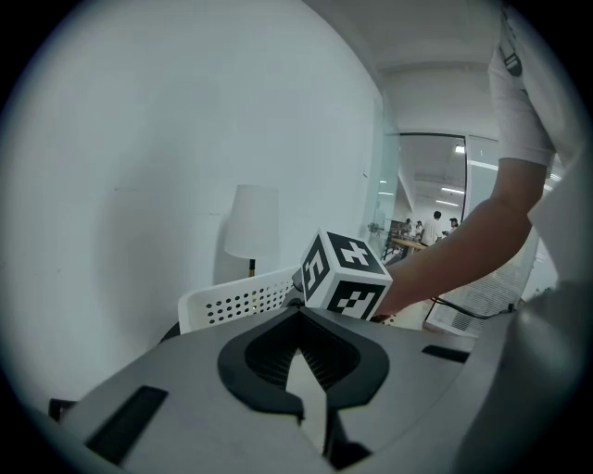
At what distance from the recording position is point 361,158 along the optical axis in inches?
36.99

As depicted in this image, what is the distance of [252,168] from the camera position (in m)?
0.451

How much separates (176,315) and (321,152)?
953 mm

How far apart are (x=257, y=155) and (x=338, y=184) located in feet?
1.790

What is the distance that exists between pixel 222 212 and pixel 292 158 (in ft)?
1.190

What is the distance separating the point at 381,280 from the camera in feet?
0.341

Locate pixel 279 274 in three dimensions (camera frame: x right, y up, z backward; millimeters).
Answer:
(-35, -77, -275)

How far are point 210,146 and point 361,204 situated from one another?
1.091 m

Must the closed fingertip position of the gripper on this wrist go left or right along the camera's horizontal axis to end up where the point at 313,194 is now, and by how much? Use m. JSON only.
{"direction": "right", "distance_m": 0.080}

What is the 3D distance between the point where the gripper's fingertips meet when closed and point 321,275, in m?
0.025

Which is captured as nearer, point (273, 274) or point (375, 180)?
point (273, 274)

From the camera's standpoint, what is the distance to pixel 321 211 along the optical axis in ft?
2.500

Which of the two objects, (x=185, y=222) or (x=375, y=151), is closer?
(x=185, y=222)

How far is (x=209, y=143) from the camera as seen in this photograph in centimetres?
33.5

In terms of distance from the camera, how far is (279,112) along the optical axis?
1.463 feet

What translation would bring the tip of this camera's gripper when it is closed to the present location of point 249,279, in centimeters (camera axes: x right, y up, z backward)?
(-8.9, -2.1, -12.0)

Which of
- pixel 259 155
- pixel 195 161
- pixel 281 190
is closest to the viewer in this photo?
pixel 195 161

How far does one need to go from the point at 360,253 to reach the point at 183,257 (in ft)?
1.558

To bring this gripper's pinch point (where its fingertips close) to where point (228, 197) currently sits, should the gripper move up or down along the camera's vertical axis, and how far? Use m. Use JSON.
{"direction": "up", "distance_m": 0.182}

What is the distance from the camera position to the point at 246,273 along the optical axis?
526 millimetres

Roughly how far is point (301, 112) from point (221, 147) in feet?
1.343

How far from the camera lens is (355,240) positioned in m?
0.145

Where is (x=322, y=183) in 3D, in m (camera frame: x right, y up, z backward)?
(0.143, 0.286, -0.719)

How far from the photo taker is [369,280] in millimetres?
101

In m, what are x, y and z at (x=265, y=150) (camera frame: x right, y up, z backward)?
(-0.115, 0.320, -0.463)

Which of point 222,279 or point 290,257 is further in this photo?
point 290,257

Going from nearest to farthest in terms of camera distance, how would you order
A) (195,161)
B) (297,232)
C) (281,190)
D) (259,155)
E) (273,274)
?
1. (273,274)
2. (195,161)
3. (259,155)
4. (281,190)
5. (297,232)
